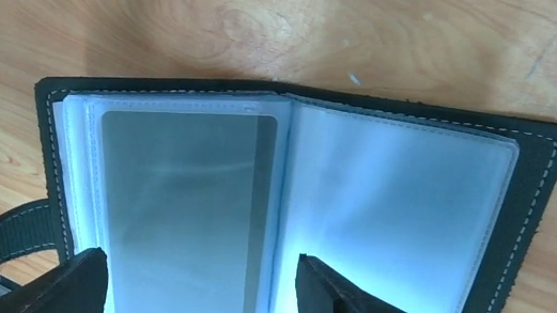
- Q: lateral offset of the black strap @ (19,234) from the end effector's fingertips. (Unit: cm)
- About 6 centimeters to the left, I think.
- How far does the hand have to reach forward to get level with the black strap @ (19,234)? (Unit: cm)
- That'd be 1 centimeter.
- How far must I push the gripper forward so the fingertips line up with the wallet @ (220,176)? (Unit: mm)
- Roughly 20 millimeters.
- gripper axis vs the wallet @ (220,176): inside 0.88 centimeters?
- No
